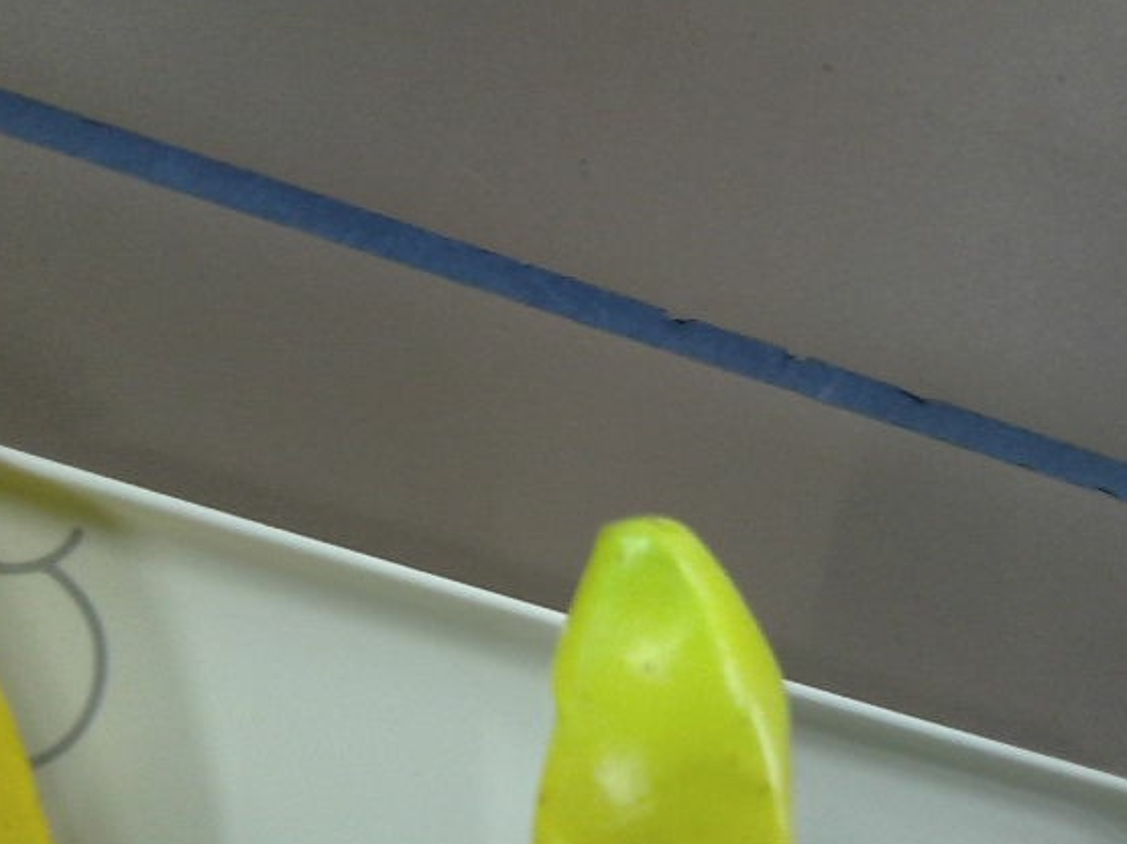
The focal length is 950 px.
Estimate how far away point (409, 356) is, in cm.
20.3
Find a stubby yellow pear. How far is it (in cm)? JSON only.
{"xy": [664, 836], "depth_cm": 12.3}
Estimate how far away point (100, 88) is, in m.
0.203
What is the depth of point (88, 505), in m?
0.187
